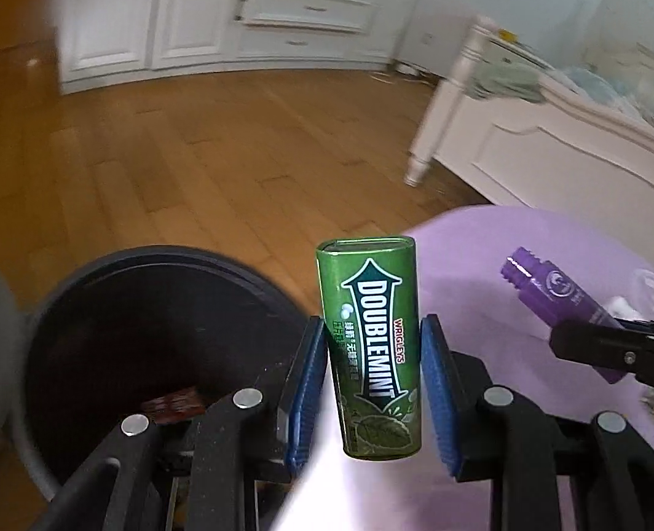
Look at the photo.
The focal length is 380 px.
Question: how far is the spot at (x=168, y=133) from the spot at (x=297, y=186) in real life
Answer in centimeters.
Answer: roughly 54 centimeters

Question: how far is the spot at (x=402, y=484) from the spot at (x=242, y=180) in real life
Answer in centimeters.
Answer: roughly 113 centimeters

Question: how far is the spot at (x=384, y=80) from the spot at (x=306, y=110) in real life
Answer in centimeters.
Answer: roughly 95 centimeters

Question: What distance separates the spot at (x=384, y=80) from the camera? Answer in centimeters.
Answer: That's 230 centimeters.

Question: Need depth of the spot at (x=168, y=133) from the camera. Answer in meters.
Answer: 1.25 meters, roughly.

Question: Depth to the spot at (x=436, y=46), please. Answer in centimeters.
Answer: The depth is 240 centimeters.

